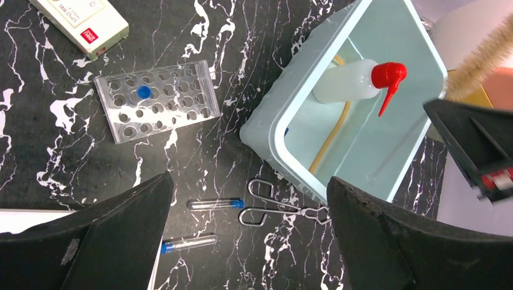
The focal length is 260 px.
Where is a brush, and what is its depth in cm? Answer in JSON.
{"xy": [481, 63], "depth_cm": 22.9}
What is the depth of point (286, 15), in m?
0.428
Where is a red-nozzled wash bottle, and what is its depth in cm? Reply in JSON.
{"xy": [351, 81], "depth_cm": 38.5}
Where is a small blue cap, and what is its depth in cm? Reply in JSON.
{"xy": [143, 90], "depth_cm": 31.6}
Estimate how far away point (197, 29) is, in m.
0.362
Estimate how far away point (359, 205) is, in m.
0.104
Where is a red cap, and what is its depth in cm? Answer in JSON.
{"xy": [389, 74], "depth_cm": 34.4}
